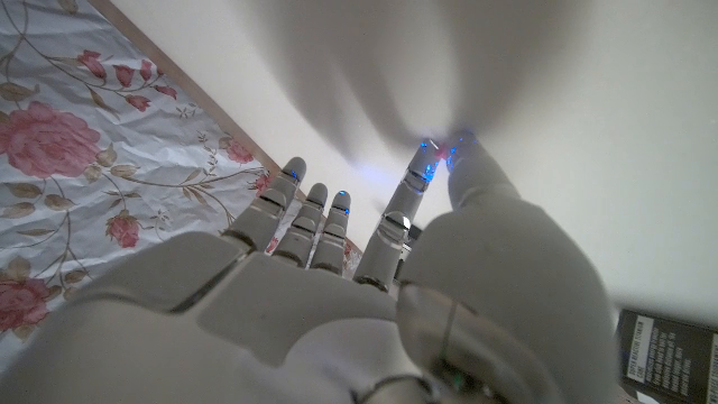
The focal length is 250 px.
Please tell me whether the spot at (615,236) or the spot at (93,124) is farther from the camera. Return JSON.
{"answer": "spot at (93,124)"}
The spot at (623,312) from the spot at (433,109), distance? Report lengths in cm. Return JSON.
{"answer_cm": 17.9}
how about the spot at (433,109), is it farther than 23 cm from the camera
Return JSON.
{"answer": false}
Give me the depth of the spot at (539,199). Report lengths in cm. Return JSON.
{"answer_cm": 13.7}
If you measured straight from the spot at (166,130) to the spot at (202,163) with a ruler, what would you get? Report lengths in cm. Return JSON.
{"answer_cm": 6.1}
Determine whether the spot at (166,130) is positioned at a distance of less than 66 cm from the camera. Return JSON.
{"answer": true}
